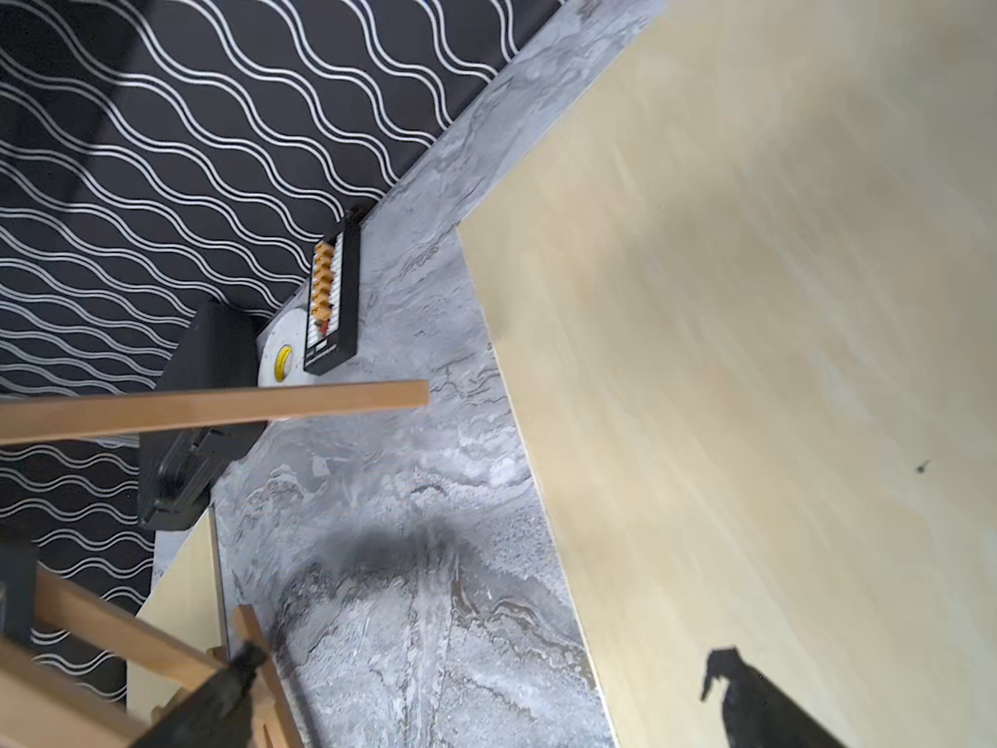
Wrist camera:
The displacement from the fingertips to the easel in the end-effector frame is 0.125 m to the left, 0.052 m down and 0.024 m forward.
For the fingers to line up with the pale wooden board at (838, 256), the hand should shift 0.158 m to the right.
In this camera frame, the fingers aim at the pale wooden board at (838, 256) once they move up.
